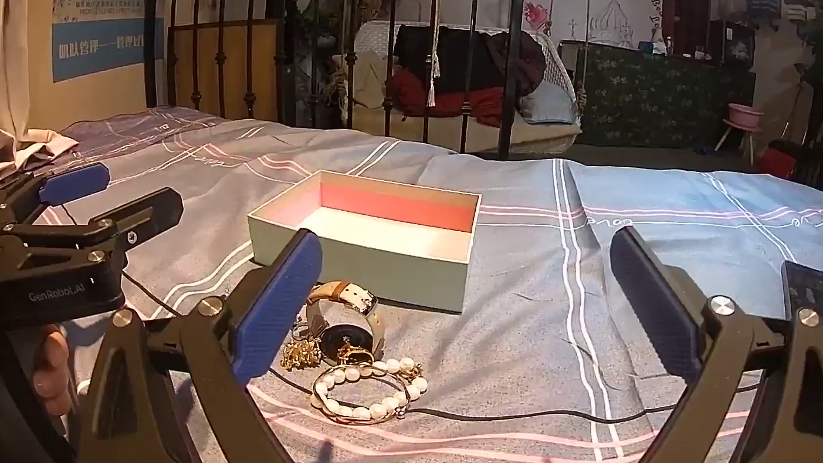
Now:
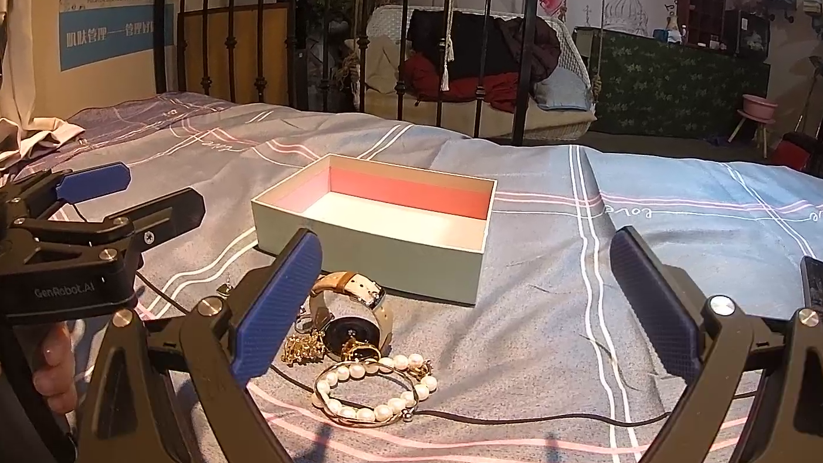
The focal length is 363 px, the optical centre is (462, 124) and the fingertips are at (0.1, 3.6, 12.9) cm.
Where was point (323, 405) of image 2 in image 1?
[321, 405]
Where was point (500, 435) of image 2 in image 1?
[487, 429]
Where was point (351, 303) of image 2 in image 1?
[345, 311]
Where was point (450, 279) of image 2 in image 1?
[437, 288]
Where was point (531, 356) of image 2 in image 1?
[515, 358]
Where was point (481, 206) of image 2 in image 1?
[467, 219]
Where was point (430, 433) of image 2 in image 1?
[422, 429]
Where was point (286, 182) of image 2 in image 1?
[279, 197]
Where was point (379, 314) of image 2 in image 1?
[372, 320]
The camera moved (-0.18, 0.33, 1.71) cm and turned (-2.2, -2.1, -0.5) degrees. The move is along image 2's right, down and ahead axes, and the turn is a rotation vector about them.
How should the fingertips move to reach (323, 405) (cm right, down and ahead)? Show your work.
In image 1: (321, 405)
Lens distortion: too large to triangulate
Depth ≈ 13.8 cm
Right of the camera ≈ -7.4 cm
Down from the camera ≈ 14.8 cm
Offset = (right, down, depth) - fingertips = (-7.4, 14.8, 13.8) - (0.1, 3.6, 12.9) = (-7.5, 11.2, 0.9) cm
Would the fingertips close on that exact spot? no
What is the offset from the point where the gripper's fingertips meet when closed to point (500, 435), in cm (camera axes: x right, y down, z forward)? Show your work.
In image 1: (487, 429)
Lens distortion: noticeable, but triangulation still works here
With the camera's turn undone = (487, 429) rotated by (2.2, 2.1, 0.5) degrees = (497, 407)
Disparity in y = 407 - 435 = -28 px
Pixels from centre = 407 - 124 = 283 px
Depth = (focal length × move down - pixels from centre × move ahead) / disparity = (363 × 0.33 - 283 × 1.71) / (-28) = (119.79 - 483.93) / (-28) = -364.14 / (-28) = 13.0 cm
Right of the camera ≈ 1.9 cm
Down from the camera ≈ 15.4 cm
Offset = (right, down, depth) - fingertips = (1.9, 15.4, 13.0) - (0.1, 3.6, 12.9) = (1.8, 11.8, 0.1) cm
Would the fingertips close on that exact spot? no
